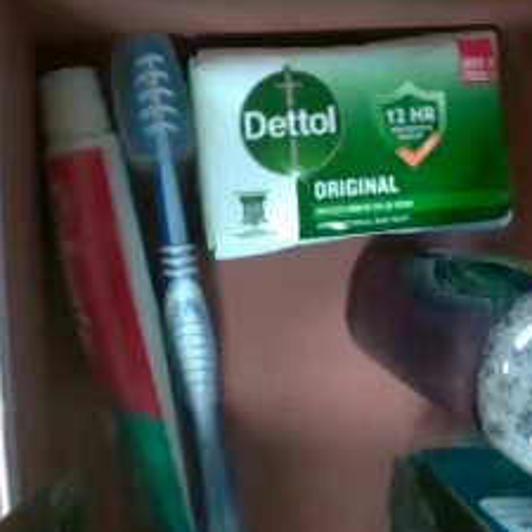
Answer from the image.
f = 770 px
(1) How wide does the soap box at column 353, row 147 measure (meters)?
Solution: 0.051 meters
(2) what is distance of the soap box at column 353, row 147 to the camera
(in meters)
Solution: 0.209 meters
